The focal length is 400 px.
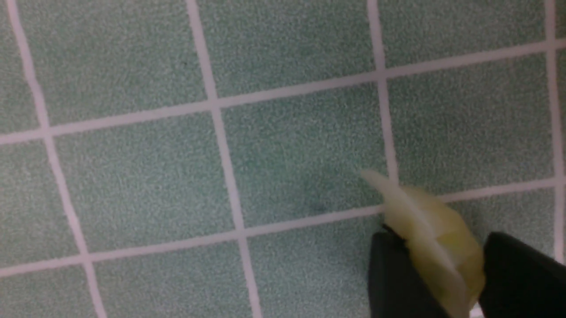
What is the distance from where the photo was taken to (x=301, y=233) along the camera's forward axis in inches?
5.01

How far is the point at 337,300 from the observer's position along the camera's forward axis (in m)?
0.13

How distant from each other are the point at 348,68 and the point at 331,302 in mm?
75

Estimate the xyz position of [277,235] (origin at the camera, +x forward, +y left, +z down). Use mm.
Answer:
(127, 3, 23)

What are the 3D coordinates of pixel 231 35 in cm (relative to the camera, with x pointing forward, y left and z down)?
(11.6, 1.6, -3.7)

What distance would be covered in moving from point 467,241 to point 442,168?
29mm

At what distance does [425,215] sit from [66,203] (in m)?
0.11

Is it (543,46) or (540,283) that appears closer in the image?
(540,283)

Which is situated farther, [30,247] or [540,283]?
[30,247]

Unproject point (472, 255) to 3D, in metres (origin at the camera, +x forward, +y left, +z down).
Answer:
(0.101, -0.047, 0.023)

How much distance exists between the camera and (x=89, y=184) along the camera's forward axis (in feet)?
0.40

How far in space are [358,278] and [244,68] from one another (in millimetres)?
76

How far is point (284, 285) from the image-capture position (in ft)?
0.43

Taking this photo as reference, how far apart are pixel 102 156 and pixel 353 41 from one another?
0.271 feet

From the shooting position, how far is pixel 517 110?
121 millimetres

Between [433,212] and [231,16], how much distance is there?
0.08 metres

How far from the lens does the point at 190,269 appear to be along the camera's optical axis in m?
0.13

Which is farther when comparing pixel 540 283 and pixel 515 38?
pixel 515 38

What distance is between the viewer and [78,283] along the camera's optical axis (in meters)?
0.13

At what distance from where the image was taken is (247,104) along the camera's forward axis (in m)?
0.12

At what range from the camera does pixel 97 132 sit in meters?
0.12
